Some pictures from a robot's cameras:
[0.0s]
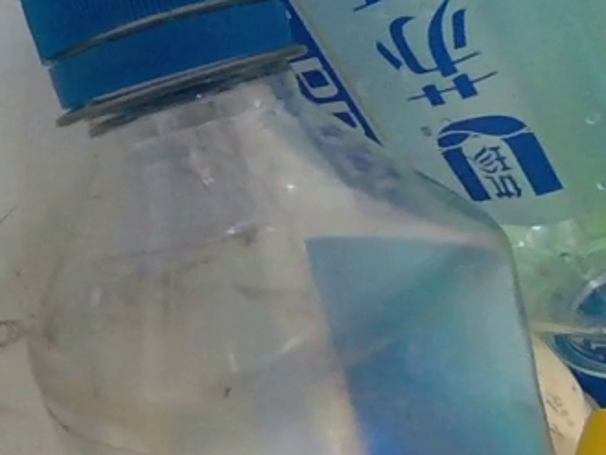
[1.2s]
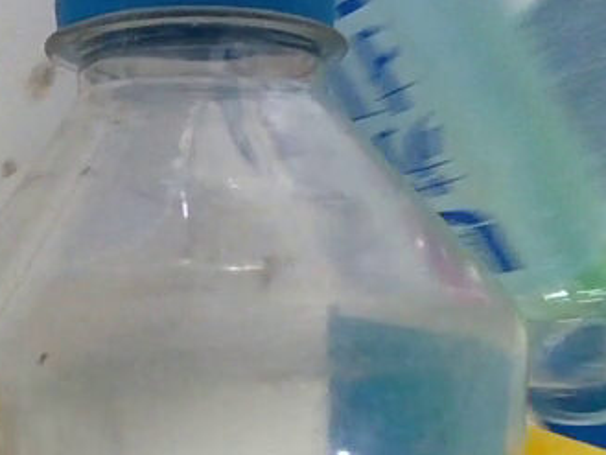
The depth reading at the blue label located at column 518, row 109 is 10.5 centimeters.
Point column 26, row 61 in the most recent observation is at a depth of 11.6 centimeters.
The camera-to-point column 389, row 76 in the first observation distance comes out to 9.5 centimeters.
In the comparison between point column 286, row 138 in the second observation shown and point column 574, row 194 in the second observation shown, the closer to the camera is point column 286, row 138 in the second observation shown.
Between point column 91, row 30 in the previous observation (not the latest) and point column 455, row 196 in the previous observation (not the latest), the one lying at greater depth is point column 455, row 196 in the previous observation (not the latest).
